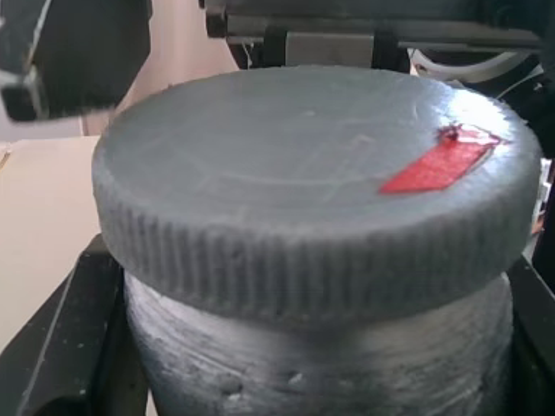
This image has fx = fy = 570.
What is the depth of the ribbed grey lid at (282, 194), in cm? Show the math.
Physical span ≈ 4.5 cm
Endpoints: (96, 194), (536, 194)
Span in the image = 536 - 96 = 440 px
Depth = focal length × physical span / span in the image = 570 × 4.5 / 440 = 5.8 cm
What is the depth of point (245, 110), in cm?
7.0
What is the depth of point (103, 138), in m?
0.067
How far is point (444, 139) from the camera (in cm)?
6.3
